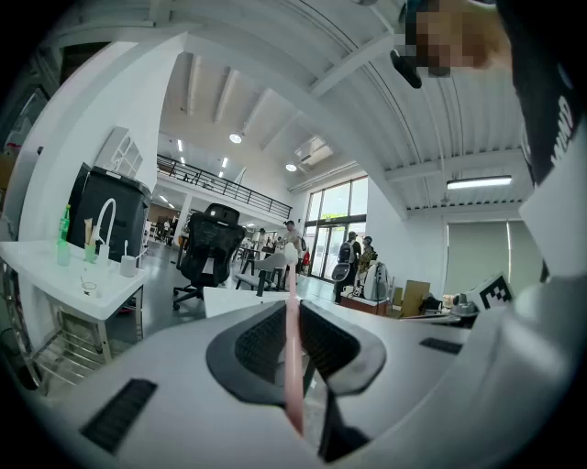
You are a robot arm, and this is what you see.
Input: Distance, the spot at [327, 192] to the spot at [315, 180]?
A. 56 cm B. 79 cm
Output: B.
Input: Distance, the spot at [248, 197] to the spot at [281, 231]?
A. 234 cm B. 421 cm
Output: A.
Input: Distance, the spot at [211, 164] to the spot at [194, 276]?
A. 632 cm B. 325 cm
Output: A.
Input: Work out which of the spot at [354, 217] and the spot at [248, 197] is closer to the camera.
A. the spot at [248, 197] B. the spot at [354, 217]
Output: B.
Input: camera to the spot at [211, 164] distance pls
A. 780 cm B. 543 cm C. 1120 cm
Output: B.
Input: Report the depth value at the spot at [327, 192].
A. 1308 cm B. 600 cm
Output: B.
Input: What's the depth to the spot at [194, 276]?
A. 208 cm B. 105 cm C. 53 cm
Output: B.
